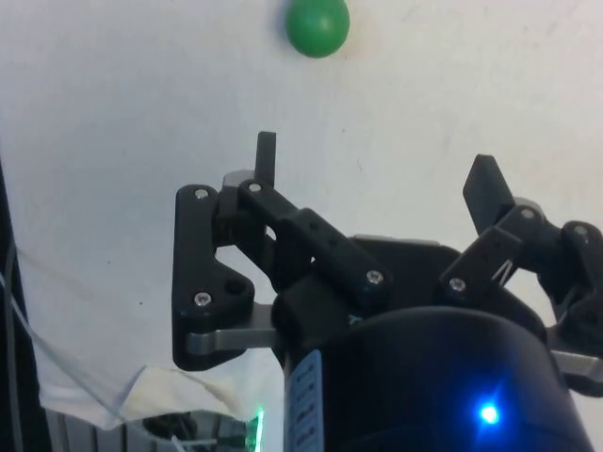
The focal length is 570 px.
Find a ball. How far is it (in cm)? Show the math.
Location: (318, 25)
Edge pixels: (285, 29), (349, 29)
Span in the image = 349 − 285 = 64 px
Physical span ≈ 4.1 cm
Distance = focal length × physical span ÷ span in the image = 570 × 4.1 ÷ 64 = 36.5 cm
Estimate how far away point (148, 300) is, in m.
0.593
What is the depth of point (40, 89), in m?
0.444
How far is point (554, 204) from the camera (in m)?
0.492
